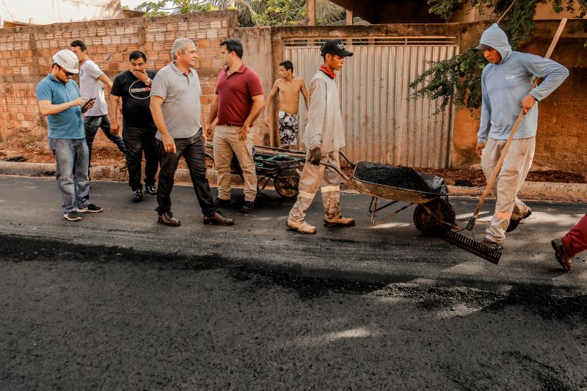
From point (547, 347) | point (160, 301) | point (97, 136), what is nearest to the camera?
point (547, 347)

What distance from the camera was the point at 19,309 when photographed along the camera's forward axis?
358 cm

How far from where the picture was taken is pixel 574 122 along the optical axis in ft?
28.5

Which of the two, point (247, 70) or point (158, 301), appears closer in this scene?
point (158, 301)

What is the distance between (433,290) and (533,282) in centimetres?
88

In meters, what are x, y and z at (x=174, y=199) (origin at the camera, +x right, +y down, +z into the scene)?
(-1.79, 0.07, 7.04)

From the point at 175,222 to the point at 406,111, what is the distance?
5332 mm

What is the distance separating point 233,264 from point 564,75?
3563mm

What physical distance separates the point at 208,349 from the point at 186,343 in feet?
0.57

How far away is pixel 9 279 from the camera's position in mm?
4129

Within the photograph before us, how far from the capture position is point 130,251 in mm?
4762

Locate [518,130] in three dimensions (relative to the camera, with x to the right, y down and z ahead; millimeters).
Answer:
(2193, -637, 4562)

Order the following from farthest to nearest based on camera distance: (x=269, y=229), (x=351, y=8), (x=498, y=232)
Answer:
(x=351, y=8)
(x=269, y=229)
(x=498, y=232)

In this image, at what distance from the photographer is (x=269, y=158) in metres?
6.84

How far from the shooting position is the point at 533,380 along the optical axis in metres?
2.69

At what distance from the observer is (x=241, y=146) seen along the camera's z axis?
6234mm

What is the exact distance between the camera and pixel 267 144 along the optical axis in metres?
9.74

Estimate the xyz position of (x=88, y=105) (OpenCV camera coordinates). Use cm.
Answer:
(-267, -117, 609)

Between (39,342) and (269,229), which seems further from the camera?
(269,229)

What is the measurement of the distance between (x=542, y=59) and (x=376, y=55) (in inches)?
187

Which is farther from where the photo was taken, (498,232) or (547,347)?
(498,232)

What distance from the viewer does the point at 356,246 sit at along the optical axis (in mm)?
4891

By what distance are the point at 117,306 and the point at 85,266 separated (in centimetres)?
101
